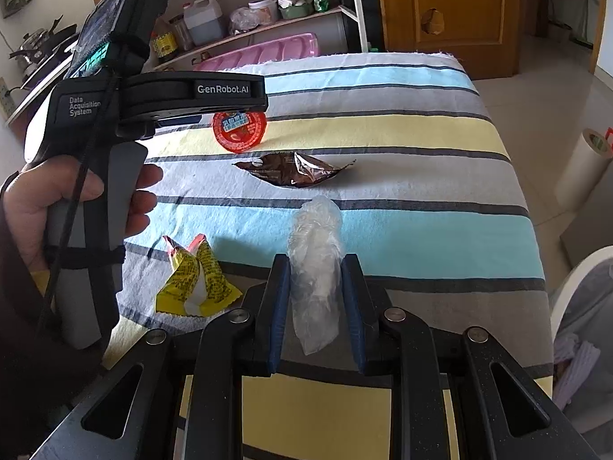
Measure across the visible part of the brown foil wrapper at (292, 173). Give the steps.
True span: about 2.5 cm
Endpoints: (292, 187), (294, 151)
Span in the image = sqrt((294 - 292)^2 + (187 - 151)^2) = 36 px
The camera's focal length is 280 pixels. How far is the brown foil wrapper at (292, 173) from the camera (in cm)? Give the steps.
Distance = focal length * true span / span in the image = 280 * 2.5 / 36 = 19.4 cm
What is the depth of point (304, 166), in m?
0.188
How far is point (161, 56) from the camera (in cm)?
100.3
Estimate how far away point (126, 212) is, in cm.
12.4
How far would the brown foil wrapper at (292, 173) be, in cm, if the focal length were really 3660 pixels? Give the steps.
Distance = focal length * true span / span in the image = 3660 * 2.5 / 36 = 254.2 cm
